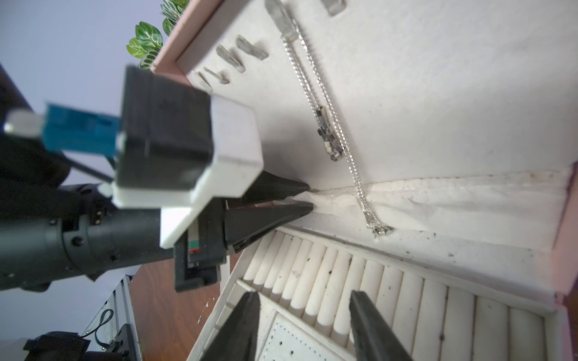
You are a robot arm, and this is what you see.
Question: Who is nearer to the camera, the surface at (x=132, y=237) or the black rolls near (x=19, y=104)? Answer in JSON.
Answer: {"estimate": null}

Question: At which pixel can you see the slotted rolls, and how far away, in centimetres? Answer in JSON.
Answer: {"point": [344, 274], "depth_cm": 19.5}

